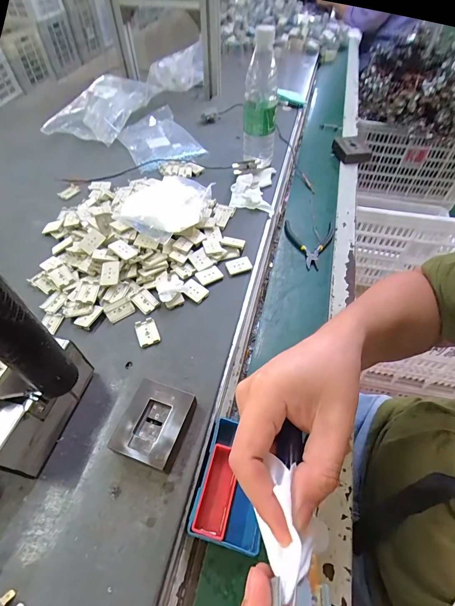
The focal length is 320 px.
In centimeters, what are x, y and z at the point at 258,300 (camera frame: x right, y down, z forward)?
(4.9, -0.4, 50.9)

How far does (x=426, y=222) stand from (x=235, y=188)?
0.583 meters

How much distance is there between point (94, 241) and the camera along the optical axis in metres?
0.495

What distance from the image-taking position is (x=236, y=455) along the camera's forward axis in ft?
0.545

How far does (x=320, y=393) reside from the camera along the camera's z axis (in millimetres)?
186

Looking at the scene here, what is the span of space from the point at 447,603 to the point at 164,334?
1.269 ft

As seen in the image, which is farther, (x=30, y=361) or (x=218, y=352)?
(x=218, y=352)

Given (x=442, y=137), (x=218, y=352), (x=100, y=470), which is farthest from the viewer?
(x=442, y=137)

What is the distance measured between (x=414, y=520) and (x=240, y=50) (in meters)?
1.300

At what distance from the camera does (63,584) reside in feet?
0.915

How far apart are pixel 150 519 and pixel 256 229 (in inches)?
17.54

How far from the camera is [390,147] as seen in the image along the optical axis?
4.382ft

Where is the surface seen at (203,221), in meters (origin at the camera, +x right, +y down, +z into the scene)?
(-0.041, -0.141, 0.545)

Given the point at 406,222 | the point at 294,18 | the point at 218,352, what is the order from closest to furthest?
the point at 218,352 < the point at 406,222 < the point at 294,18

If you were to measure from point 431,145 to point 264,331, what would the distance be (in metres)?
1.350

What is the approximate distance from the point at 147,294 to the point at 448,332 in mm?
374

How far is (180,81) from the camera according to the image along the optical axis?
0.872m

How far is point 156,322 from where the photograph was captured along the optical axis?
441mm

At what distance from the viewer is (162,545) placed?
0.966 feet

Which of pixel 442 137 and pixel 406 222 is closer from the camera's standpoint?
pixel 406 222

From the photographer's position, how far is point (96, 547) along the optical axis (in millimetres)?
294

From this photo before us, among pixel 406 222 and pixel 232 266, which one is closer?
pixel 232 266

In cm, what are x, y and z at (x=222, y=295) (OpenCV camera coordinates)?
(-0.8, -1.1, 47.3)
